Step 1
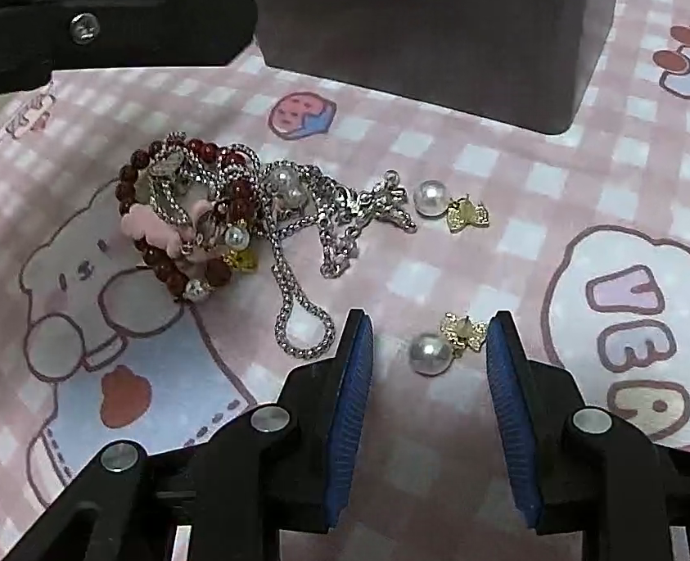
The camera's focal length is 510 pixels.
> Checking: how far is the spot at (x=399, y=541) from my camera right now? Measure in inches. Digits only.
4.2
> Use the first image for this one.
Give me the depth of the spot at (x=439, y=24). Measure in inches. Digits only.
5.7
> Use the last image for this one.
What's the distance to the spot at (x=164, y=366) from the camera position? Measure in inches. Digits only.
5.8
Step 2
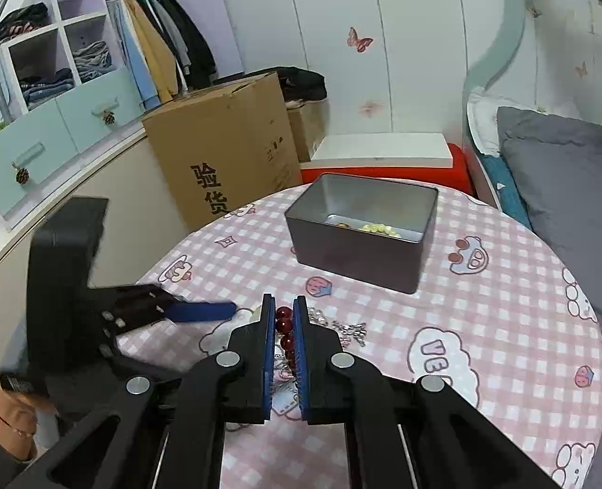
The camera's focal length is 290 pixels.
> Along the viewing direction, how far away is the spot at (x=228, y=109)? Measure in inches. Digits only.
30.3
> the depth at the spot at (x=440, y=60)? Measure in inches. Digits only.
40.8
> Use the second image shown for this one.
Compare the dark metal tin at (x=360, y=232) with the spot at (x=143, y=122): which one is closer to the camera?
dark metal tin at (x=360, y=232)
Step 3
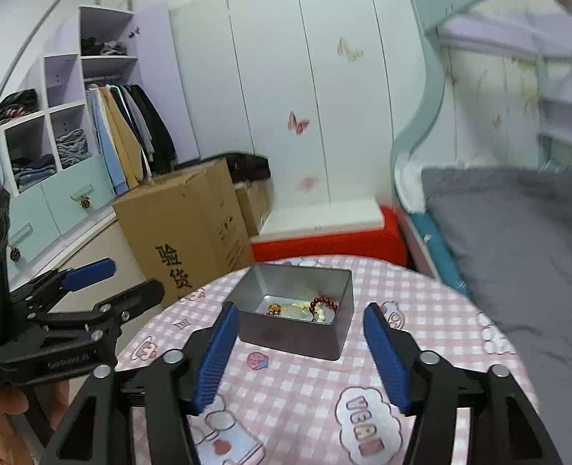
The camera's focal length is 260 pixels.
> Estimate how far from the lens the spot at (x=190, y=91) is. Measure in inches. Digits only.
51.6
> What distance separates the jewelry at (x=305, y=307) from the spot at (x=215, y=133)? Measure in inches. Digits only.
53.1
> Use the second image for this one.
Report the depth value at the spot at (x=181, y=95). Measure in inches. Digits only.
43.3
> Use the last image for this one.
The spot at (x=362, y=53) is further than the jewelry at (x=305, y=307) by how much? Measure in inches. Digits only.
28.5
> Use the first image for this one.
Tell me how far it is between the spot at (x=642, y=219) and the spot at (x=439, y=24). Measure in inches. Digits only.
3.5
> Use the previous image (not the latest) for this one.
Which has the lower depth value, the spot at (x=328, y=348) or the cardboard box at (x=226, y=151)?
spot at (x=328, y=348)
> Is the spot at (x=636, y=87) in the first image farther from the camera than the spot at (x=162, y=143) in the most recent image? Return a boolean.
False
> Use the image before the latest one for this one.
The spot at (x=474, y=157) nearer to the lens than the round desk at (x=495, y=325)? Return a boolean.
False
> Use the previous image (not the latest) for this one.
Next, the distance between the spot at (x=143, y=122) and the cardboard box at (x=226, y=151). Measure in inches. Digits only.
14.3
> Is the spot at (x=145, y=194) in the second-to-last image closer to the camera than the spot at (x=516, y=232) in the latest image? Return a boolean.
False
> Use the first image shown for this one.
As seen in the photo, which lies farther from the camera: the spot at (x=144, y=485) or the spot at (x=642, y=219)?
spot at (x=642, y=219)
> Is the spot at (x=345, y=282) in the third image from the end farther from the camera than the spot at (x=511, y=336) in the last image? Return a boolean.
False
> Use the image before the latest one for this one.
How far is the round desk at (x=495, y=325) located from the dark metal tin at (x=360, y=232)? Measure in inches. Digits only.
6.2
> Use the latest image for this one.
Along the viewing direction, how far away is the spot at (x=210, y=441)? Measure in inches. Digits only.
7.9
